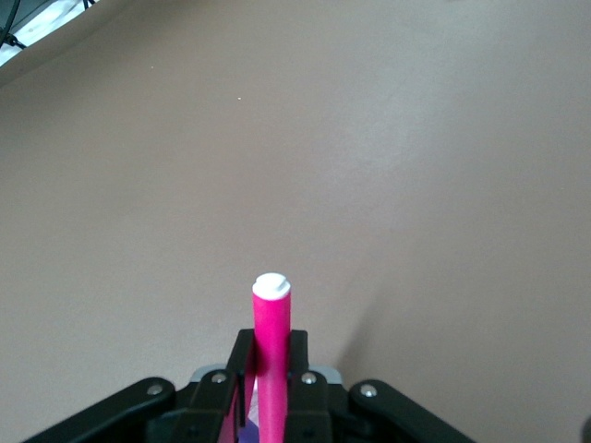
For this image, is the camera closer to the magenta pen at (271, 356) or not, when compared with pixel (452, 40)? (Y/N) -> Y
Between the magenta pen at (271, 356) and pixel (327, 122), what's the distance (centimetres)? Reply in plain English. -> Close to 30.5 cm.
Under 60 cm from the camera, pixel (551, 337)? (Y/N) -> Y
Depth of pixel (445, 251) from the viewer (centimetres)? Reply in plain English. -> 32.2 cm from the camera.
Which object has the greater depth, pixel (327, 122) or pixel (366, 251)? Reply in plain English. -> Farther: pixel (327, 122)
